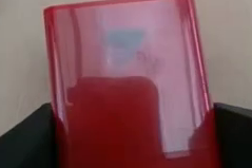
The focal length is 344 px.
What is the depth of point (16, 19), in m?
0.14
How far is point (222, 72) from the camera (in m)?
0.13
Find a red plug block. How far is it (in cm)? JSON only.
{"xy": [131, 96], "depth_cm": 9.5}
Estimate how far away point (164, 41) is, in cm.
9.7
